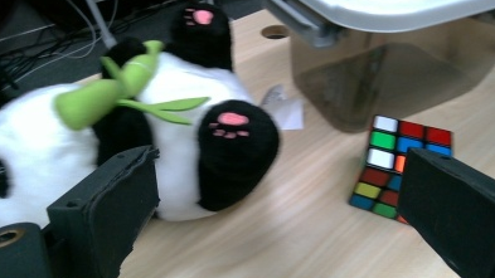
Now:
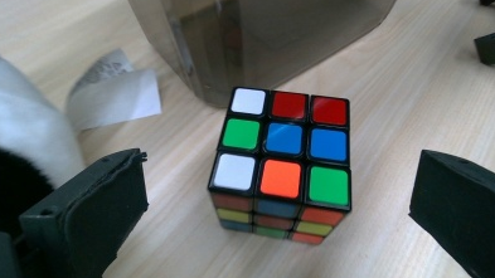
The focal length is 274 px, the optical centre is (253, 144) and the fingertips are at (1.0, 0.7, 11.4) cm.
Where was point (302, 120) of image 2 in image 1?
[421, 139]
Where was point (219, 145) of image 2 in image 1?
[369, 145]
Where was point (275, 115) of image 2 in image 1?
[403, 133]
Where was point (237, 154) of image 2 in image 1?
[381, 150]
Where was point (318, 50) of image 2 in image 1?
[420, 103]
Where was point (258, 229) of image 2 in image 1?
[377, 206]
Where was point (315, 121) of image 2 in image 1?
[430, 140]
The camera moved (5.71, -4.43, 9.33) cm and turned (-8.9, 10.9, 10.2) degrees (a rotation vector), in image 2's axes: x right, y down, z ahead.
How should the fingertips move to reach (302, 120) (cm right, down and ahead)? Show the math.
Same point in image 1: (421, 139)
Lens distortion: small
With the camera's turn undone = (421, 139) rotated by (8.9, -10.9, -10.2) degrees = (352, 75)
Parallax in x = 352 - 302 = 50 px
Pixels from centre = 352 - 253 = 99 px
Depth = (focal length * move right - pixels from centre * move ahead) / parallax = (274 * 5.71 - 99 * 9.33) / 50 = (1564.54 - 923.67) / 50 = 640.87 / 50 = 12.8 cm
Right of the camera = (x - centre x) * depth / focal length = (302 - 253) * 12.8 / 274 = 2.3 cm
Down from the camera = (y - centre y) * depth / focal length = (120 - 144) * 12.8 / 274 = -1.1 cm
Offset = (right, down, depth) - fingertips = (2.3, -1.1, 12.8) - (1.0, 0.7, 11.4) = (1.3, -1.8, 1.4) cm
Between the fingers? no
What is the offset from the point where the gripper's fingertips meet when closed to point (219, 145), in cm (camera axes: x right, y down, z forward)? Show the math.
Same point in image 1: (369, 145)
Lens distortion: small
With the camera's turn undone = (369, 145) rotated by (8.9, -10.9, -10.2) degrees = (308, 88)
Parallax in x = 308 - 219 = 89 px
Pixels from centre = 308 - 253 = 55 px
Depth = (focal length * move right - pixels from centre * move ahead) / parallax = (274 * 5.71 - 55 * 9.33) / 89 = (1564.54 - 513.15) / 89 = 1051.39 / 89 = 11.8 cm
Right of the camera = (x - centre x) * depth / focal length = (219 - 253) * 11.8 / 274 = -1.5 cm
Down from the camera = (y - centre y) * depth / focal length = (145 - 144) * 11.8 / 274 = 0.0 cm
Offset = (right, down, depth) - fingertips = (-1.5, 0.0, 11.8) - (1.0, 0.7, 11.4) = (-2.5, -0.7, 0.4) cm
Between the fingers? maybe
